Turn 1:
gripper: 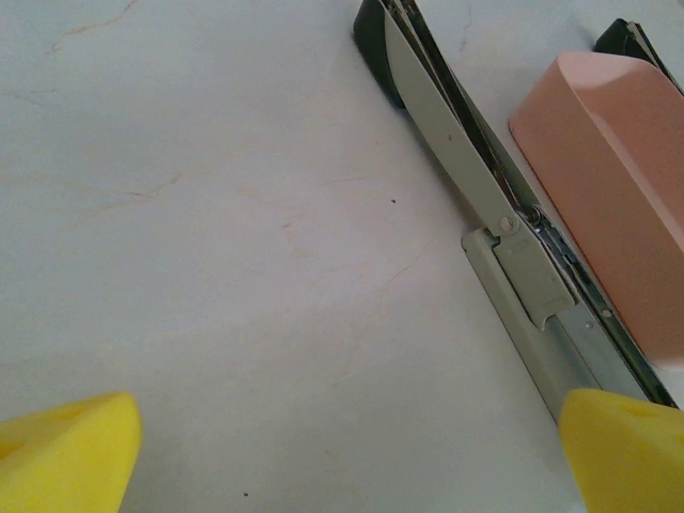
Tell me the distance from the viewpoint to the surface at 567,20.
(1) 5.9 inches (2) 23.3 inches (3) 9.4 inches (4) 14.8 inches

(4) 14.8 inches

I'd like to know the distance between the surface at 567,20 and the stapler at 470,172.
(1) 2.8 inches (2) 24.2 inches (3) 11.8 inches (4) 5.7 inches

(3) 11.8 inches

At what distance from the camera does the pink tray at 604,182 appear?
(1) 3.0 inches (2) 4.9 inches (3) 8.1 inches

(3) 8.1 inches

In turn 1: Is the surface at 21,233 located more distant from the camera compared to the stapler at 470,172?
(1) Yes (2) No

(2) No

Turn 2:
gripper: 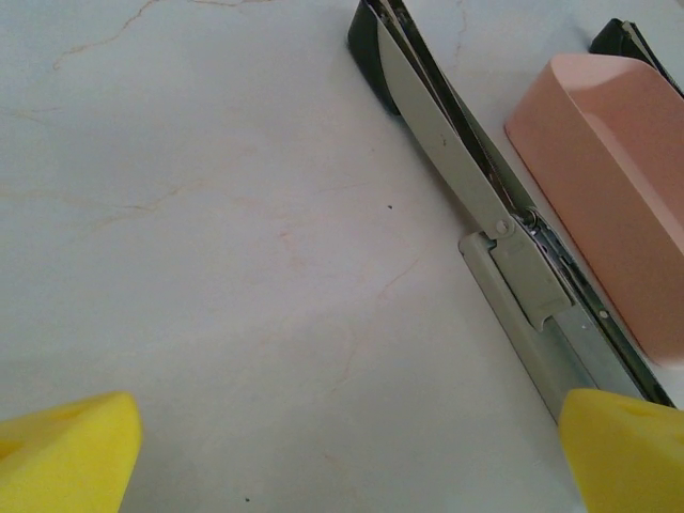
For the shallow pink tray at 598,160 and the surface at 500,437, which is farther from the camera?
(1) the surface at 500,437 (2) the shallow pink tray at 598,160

(2) the shallow pink tray at 598,160

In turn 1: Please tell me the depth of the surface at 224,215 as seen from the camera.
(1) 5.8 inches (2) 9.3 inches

(1) 5.8 inches

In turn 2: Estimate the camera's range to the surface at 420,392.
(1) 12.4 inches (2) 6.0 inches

(2) 6.0 inches

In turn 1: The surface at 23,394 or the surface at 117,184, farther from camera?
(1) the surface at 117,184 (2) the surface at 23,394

(1) the surface at 117,184

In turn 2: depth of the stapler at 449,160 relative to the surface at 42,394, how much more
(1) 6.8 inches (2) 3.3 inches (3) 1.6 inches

(2) 3.3 inches

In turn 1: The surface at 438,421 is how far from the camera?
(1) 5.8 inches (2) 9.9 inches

(1) 5.8 inches

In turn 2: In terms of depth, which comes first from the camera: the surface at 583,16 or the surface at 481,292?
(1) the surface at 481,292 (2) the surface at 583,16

(1) the surface at 481,292

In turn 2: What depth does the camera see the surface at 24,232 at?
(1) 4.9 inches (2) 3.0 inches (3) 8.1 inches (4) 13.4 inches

(1) 4.9 inches

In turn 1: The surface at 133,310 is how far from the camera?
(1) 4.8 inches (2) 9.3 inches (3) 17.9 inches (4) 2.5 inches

(1) 4.8 inches

